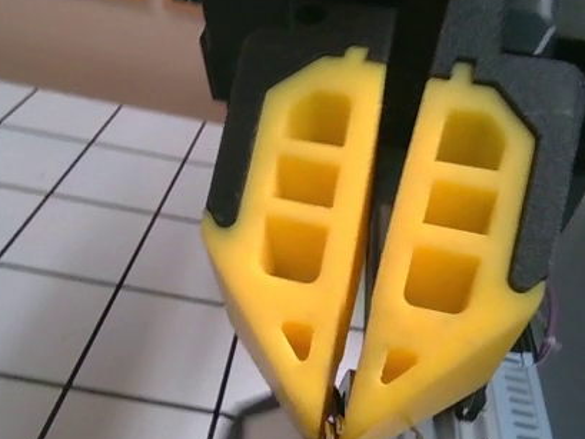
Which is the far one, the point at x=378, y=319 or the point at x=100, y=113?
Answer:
the point at x=100, y=113
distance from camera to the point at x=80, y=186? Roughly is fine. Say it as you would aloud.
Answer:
twenty-two inches
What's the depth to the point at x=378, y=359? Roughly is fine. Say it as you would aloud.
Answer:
three inches
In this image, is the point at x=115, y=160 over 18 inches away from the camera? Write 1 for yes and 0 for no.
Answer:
1
